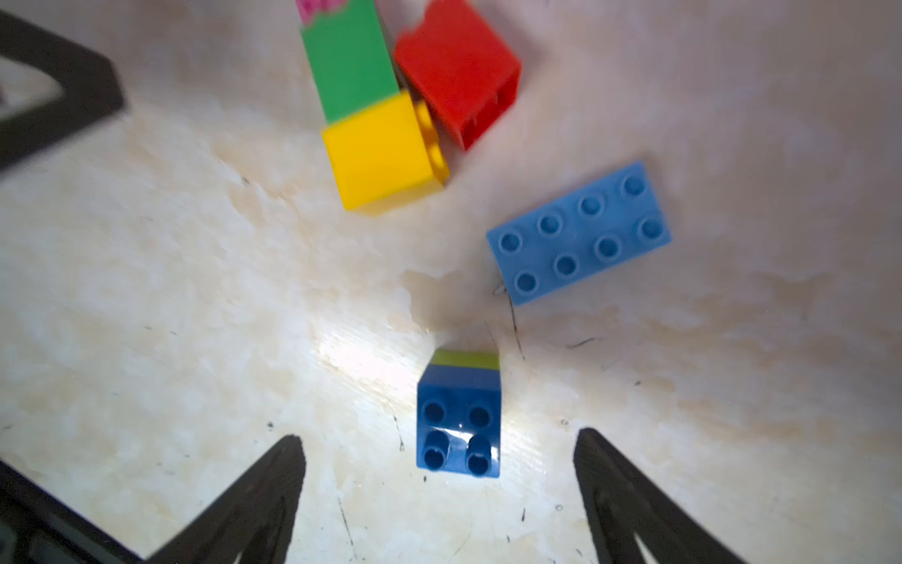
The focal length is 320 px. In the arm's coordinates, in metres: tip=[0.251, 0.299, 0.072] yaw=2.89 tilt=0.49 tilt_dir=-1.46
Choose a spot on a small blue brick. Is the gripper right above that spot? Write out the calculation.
Small blue brick: pixel (599, 226)
Going straight down, the gripper lands at: (451, 421)
Error right in the image ≈ 0.055 m
Error up in the image ≈ 0.067 m
Image right, in the arm's axes = (cos(yaw), sin(yaw)) = (cos(2.89), sin(2.89)) = (-0.969, 0.249)
Image up, in the arm's axes = (-sin(yaw), cos(yaw)) = (-0.249, -0.969)
Move = error right · image right + error up · image up = 0.055 · (-0.969, 0.249) + 0.067 · (-0.249, -0.969) = (-0.070, -0.051) m
Target = tip + move = (0.251, 0.299) + (-0.070, -0.051) = (0.181, 0.248) m
Length of the move = √((-0.070)² + (-0.051)²) = 0.087 m
Lined up (within 0.02 m)? 0.087 ≥ 0.02, so no
